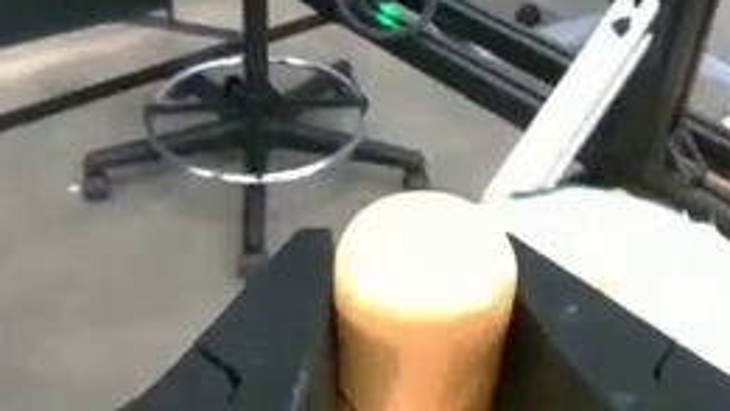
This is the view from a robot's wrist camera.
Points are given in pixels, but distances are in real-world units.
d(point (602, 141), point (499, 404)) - 41 cm.
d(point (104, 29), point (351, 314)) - 240 cm.
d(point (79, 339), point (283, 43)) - 109 cm.
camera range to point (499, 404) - 9 cm.
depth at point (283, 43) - 237 cm.
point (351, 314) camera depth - 9 cm.
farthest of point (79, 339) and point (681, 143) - Point (79, 339).
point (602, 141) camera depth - 49 cm.
